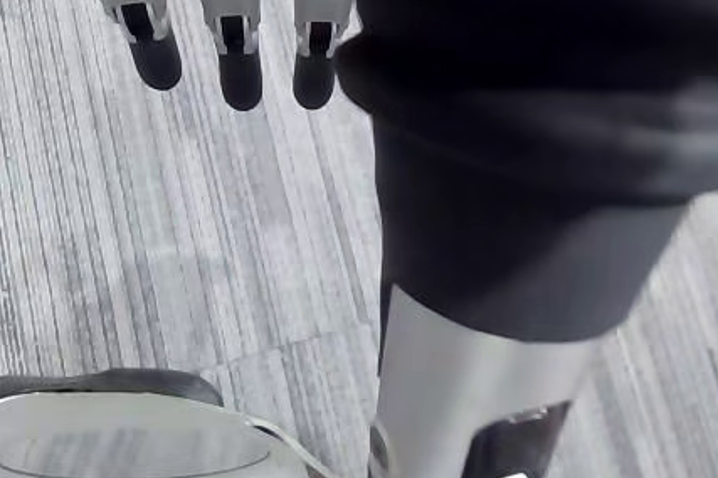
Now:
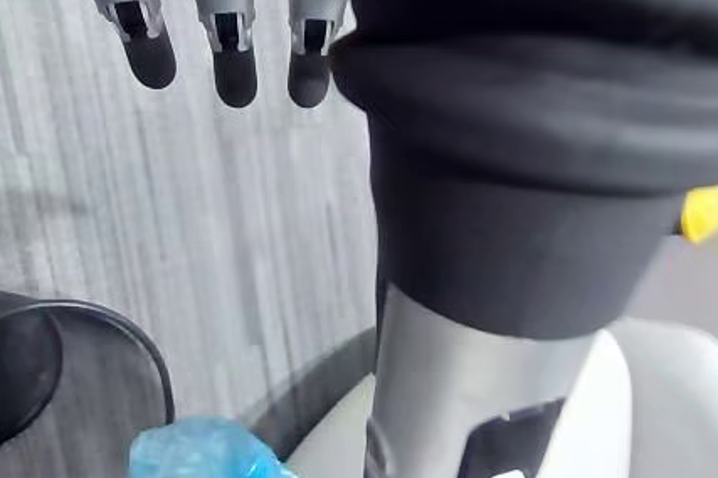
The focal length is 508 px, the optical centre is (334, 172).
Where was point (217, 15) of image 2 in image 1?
on the gripper
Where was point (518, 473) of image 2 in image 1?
on the gripper
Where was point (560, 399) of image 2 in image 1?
on the gripper
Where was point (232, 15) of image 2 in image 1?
on the gripper
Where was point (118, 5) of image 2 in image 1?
on the gripper
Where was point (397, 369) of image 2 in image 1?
on the gripper
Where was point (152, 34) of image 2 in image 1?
on the gripper
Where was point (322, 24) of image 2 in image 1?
on the gripper
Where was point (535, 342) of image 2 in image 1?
on the gripper
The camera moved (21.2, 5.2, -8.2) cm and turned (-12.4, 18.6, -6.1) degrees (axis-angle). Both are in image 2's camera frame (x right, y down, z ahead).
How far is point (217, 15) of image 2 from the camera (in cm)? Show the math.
In image 1: it moves with the camera, so can't triangulate
Depth ≈ 14.0 cm
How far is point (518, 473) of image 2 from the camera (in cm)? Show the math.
In image 1: it moves with the camera, so can't triangulate
Depth ≈ 8.2 cm
